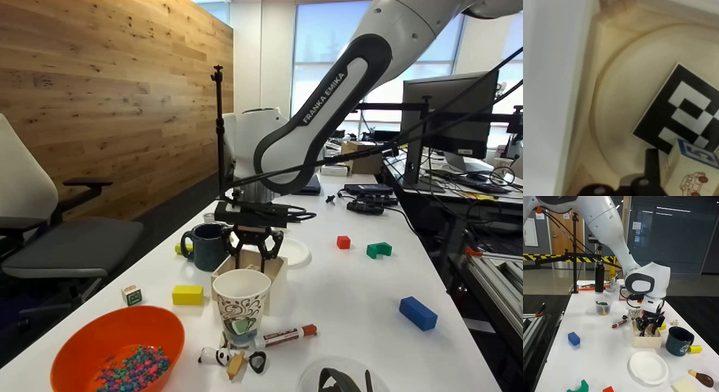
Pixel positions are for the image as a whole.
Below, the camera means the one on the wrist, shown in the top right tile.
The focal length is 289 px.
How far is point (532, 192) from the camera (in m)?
0.205
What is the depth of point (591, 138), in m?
0.188
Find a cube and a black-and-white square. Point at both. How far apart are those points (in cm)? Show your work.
Cube: pixel (695, 176), depth ≈ 16.5 cm
Black-and-white square: pixel (689, 108), depth ≈ 18.2 cm
Offset in the image plane ≈ 4.0 cm
Depth offset = 18.2 - 16.5 = 1.7 cm
Total distance = √(offset in the image plane² + depth offset²) = √(4.0² + 1.7²) = 4.3 cm
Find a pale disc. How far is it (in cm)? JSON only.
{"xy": [634, 84], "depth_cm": 17.7}
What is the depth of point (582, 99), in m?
0.149
